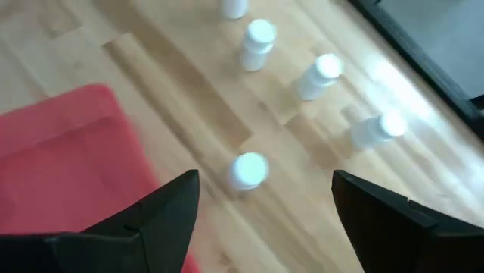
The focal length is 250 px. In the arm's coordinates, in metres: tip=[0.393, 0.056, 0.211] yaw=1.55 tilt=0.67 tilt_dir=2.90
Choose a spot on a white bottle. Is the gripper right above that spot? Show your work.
White bottle: pixel (323, 72)
Spot straight below the gripper: (225, 199)
Offset right in the picture: about 0.118 m
Offset up in the picture: about 0.160 m
Picture right, in the arm's axes = (cos(yaw), sin(yaw)) = (cos(1.55), sin(1.55)) = (0.021, 1.000)
Picture up, in the arm's axes = (-sin(yaw), cos(yaw)) = (-1.000, 0.021)
Move = offset right * picture right + offset up * picture up = 0.118 * (0.021, 1.000) + 0.160 * (-1.000, 0.021) = (-0.158, 0.121) m
New position = tip + move = (0.393, 0.056) + (-0.158, 0.121) = (0.235, 0.177) m
Distance to move = sqrt((-0.158)^2 + 0.121^2) = 0.199 m
Lined up (within 0.02 m)? 0.199 >= 0.02, so no
